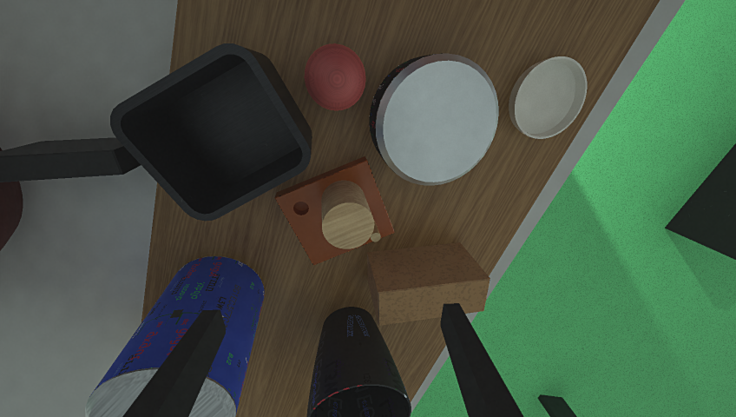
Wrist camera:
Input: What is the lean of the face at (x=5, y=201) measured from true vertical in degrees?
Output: About 17°
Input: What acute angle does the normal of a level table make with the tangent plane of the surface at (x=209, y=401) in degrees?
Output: About 89°
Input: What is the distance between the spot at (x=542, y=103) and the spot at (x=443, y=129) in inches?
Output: About 3.9 inches
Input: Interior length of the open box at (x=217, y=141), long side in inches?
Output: About 2.8 inches
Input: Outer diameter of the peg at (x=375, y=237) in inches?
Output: About 0.3 inches
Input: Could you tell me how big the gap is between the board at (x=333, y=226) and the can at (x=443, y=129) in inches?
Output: About 0.4 inches
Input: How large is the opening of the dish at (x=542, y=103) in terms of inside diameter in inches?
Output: About 2.2 inches
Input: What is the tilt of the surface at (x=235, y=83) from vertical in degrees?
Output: About 90°
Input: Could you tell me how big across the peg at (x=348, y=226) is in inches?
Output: About 1.3 inches
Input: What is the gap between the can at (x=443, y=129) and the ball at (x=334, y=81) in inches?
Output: About 0.4 inches
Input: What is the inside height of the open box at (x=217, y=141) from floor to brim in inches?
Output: About 2.0 inches
